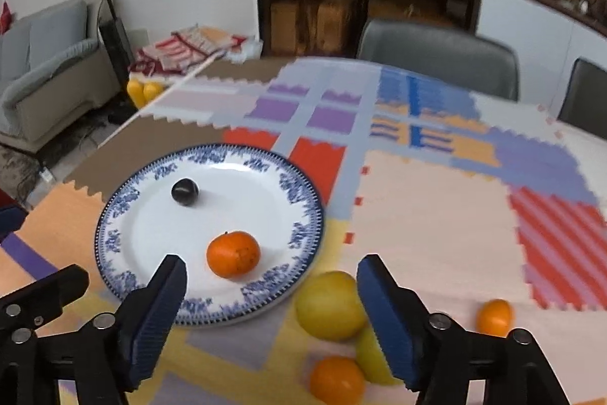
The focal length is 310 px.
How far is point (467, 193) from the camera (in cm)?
30.2
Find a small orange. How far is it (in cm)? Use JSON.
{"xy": [232, 254], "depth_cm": 22.2}
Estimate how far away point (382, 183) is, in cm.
32.0
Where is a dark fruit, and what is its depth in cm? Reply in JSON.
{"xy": [184, 190], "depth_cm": 29.7}
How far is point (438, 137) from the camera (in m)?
0.386
